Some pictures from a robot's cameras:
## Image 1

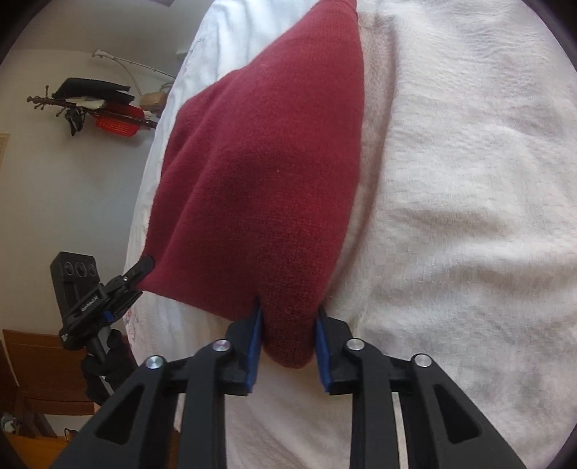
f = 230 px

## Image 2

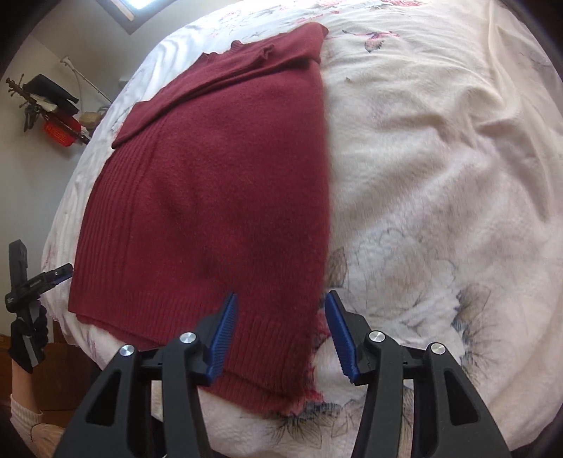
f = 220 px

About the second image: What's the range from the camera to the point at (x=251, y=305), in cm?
About 15.3 centimeters
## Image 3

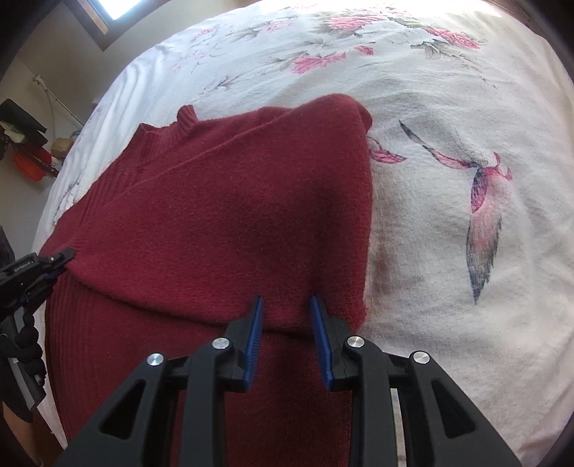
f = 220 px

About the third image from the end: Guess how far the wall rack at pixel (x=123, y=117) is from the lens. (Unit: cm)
About 138.2 centimeters
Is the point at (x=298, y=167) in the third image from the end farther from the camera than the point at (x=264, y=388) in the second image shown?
No
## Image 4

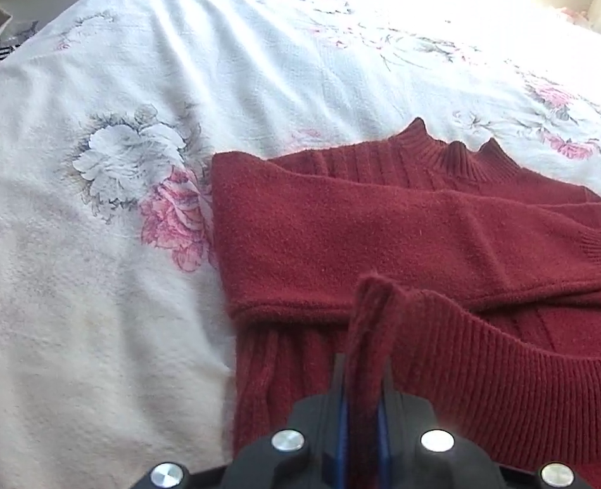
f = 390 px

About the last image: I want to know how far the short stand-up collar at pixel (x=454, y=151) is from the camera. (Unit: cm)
About 40.4 centimeters
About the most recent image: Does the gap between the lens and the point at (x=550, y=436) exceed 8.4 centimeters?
Yes
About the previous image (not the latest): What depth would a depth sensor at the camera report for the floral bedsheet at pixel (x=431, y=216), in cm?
About 11.2 centimeters
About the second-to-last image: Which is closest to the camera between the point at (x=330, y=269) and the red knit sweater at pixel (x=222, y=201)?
The point at (x=330, y=269)
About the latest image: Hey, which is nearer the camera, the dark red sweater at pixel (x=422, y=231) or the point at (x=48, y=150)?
The dark red sweater at pixel (x=422, y=231)
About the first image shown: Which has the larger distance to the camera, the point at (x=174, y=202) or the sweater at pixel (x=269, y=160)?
The point at (x=174, y=202)
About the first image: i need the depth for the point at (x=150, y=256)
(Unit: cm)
About 21.8 centimeters
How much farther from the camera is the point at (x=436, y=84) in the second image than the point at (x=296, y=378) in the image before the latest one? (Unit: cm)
3.2 centimeters
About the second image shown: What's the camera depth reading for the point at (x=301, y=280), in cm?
About 13.7 centimeters
